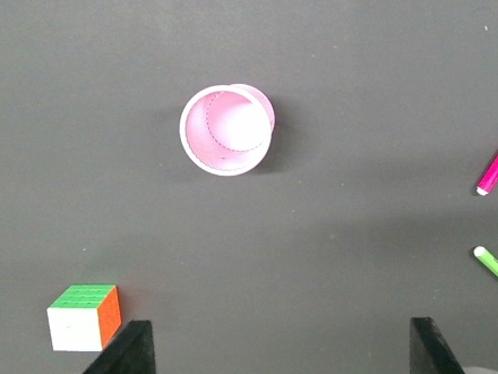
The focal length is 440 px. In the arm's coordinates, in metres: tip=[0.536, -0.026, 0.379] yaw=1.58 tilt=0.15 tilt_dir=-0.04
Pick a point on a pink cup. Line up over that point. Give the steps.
Pink cup: at (229, 120)
Spot straight below the gripper: (305, 159)
Gap right in the picture ~ -0.091 m
Gap up in the picture ~ 0.049 m
Picture right, in the arm's axes = (cos(yaw), sin(yaw)) = (cos(1.58), sin(1.58)) = (-0.009, 1.000)
Picture up, in the arm's axes = (-sin(yaw), cos(yaw)) = (-1.000, -0.009)
Move = gap right * picture right + gap up * picture up = -0.091 * (-0.009, 1.000) + 0.049 * (-1.000, -0.009) = (-0.048, -0.091) m
Target = tip + move = (0.536, -0.026) + (-0.048, -0.091) = (0.488, -0.117) m
Length of the move = sqrt((-0.048)**2 + (-0.091)**2) = 0.103 m
Lined up to begin with (within 0.02 m)? 0.103 >= 0.02, so no
